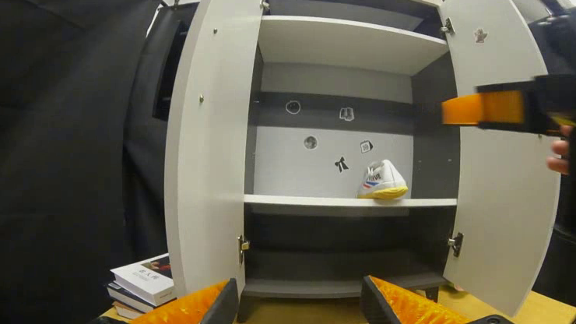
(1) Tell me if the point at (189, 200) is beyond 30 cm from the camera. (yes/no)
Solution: No.
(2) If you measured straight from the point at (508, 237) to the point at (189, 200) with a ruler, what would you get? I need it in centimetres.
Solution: 47.0 cm.
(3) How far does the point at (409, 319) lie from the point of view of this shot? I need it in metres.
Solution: 0.084 m.
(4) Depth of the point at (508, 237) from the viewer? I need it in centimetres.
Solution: 26.8 cm.
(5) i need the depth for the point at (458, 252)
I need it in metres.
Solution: 0.394 m.
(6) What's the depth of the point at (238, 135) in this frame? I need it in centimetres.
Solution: 42.1 cm.
